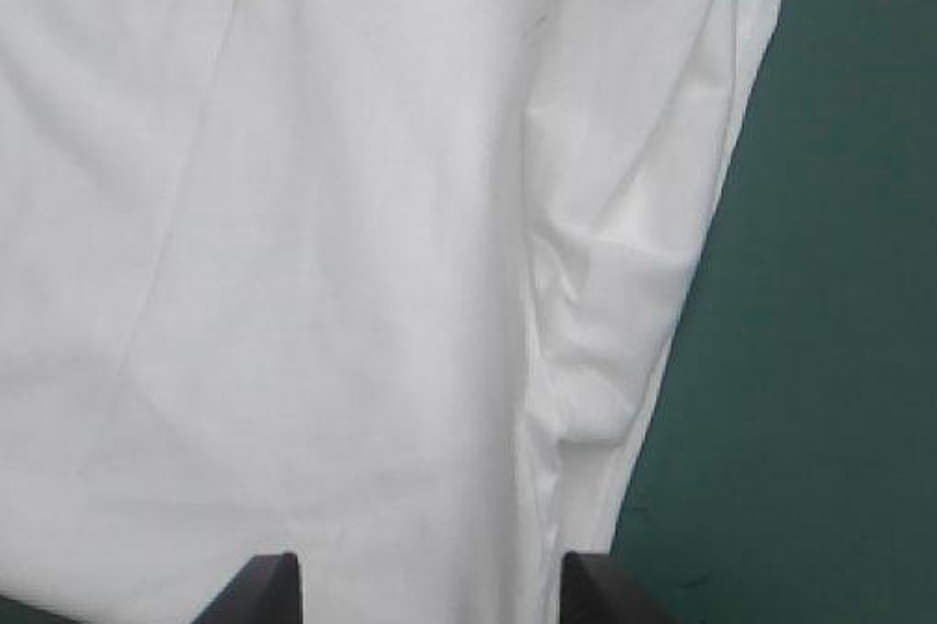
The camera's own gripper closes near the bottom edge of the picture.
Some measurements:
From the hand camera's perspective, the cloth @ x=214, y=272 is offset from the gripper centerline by 0.1 cm up.
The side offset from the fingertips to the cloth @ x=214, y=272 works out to 6.5 cm to the left.
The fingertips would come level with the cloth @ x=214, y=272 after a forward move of 18.4 cm.
